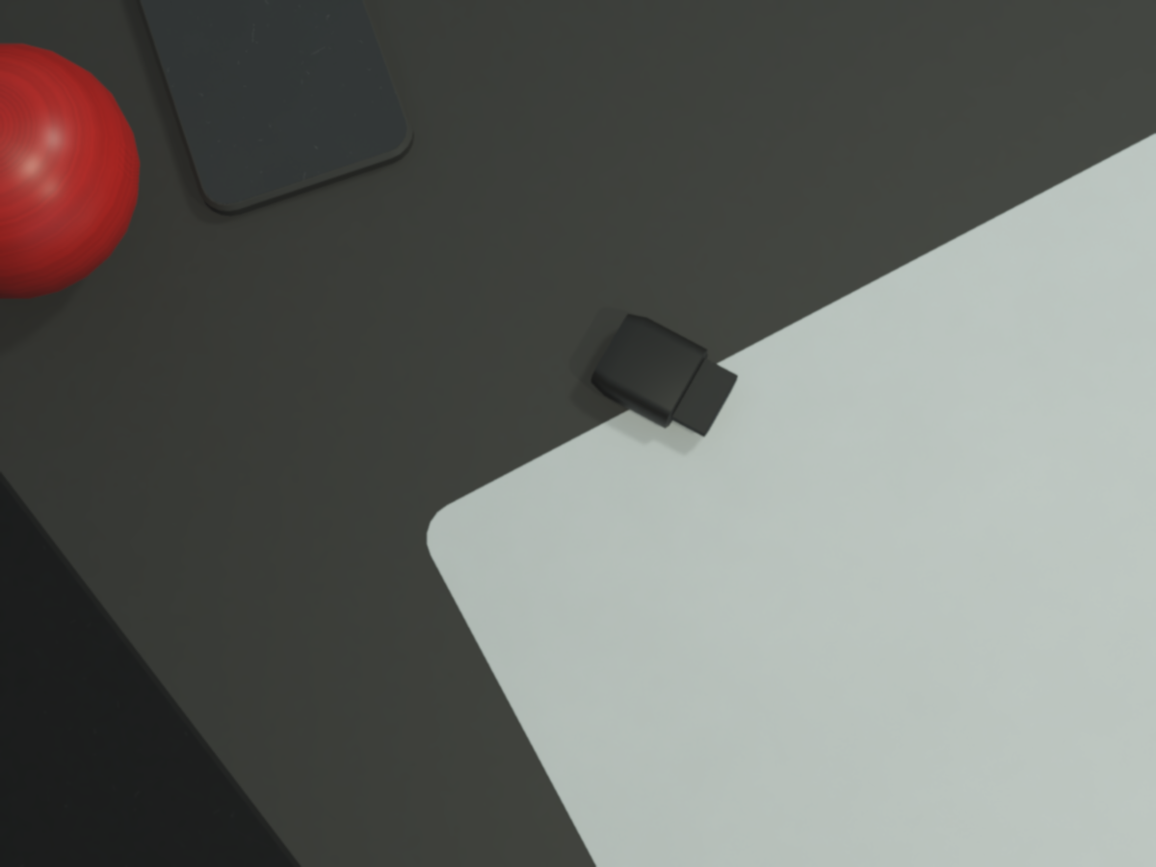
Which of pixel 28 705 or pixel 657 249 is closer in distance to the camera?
pixel 657 249

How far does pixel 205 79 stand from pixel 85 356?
0.106 meters

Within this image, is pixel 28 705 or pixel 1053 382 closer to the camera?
pixel 1053 382

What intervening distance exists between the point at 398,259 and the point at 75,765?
2.337ft

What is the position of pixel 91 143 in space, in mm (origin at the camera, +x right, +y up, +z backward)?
(-156, 93, -723)

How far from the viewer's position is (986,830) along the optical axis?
727mm

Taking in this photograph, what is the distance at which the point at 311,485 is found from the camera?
760 mm

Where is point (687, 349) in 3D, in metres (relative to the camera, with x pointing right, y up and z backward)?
(0.036, 0.028, -0.755)

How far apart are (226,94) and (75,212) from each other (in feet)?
0.293

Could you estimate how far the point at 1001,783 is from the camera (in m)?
0.731

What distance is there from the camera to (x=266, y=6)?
31.32 inches

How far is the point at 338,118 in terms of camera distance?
0.784m

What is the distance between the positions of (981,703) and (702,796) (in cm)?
9.6

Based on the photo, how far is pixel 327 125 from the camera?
784 mm

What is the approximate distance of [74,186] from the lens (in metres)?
0.719

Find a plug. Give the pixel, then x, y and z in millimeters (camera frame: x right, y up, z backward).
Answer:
(663, 376), at (28, 19, -753)

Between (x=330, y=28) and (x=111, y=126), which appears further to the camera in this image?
(x=330, y=28)

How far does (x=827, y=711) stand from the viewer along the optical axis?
0.737 m
